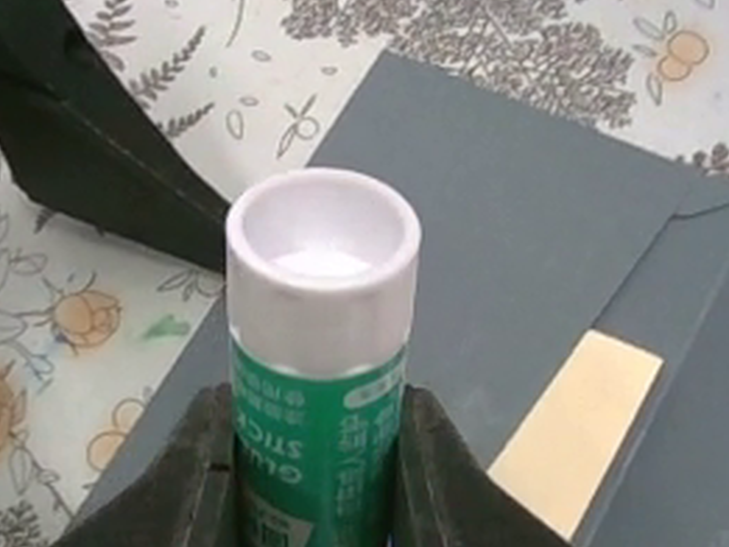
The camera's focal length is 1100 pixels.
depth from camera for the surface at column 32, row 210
12.1 in
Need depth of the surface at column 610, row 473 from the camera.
9.8 in
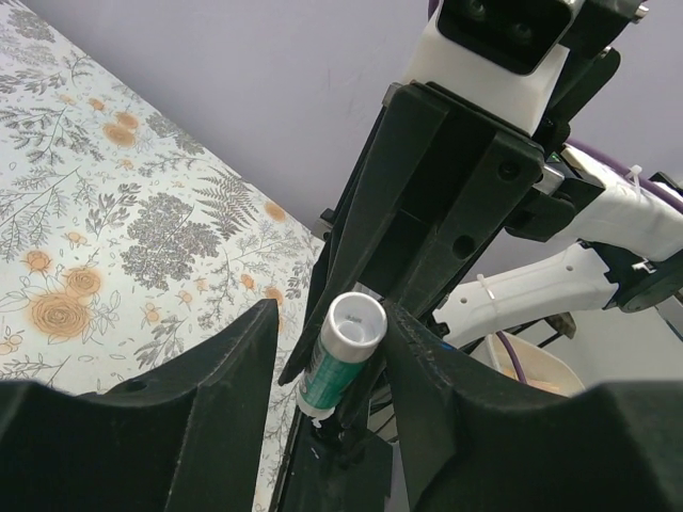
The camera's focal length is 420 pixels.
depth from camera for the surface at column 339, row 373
5.6 in
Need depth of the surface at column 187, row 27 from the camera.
23.2 in
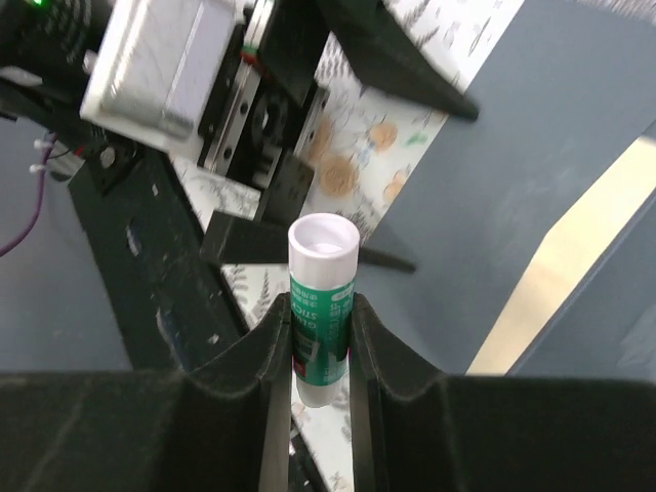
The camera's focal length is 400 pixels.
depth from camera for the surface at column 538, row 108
8.4 in
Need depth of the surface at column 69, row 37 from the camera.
6.2 in
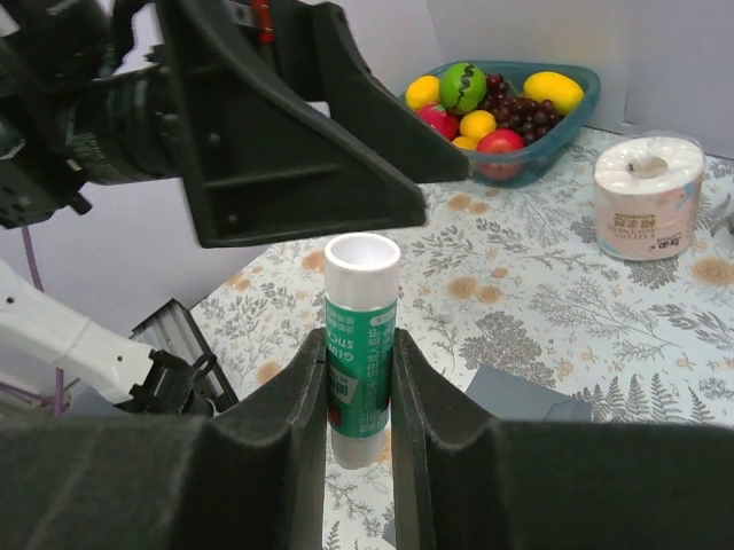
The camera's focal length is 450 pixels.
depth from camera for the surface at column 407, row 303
25.3 in
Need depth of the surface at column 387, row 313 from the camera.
4.6 in
